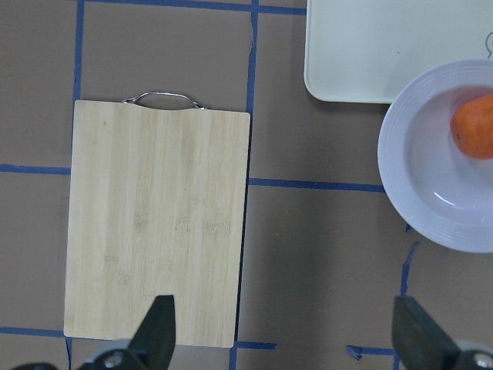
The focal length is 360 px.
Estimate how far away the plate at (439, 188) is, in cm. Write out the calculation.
Actual size ≈ 21.8 cm
Opposite edges: (435, 67), (435, 241)
Size in the image = 241 − 67 = 174 px
Distance = focal length × actual size ÷ size in the image = 360 × 21.8 ÷ 174 = 45.1 cm
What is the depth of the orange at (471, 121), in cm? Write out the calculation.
Actual size ≈ 7.0 cm
Opposite edges: (471, 100), (471, 156)
Size in the image = 156 − 100 = 56 px
Distance = focal length × actual size ÷ size in the image = 360 × 7.0 ÷ 56 = 45.0 cm
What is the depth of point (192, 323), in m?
0.516
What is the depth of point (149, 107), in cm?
50.1
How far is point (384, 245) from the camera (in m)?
0.513
